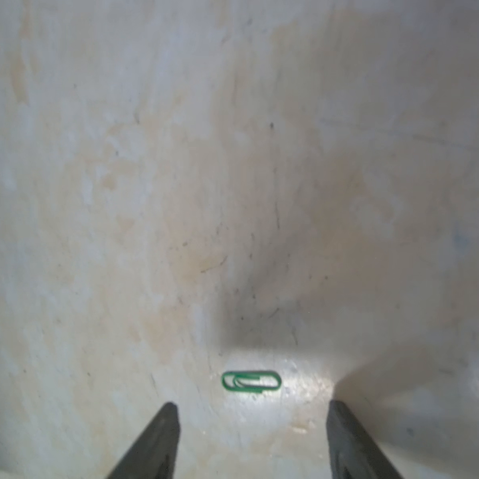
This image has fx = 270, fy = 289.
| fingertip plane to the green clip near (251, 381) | 1.2 cm |
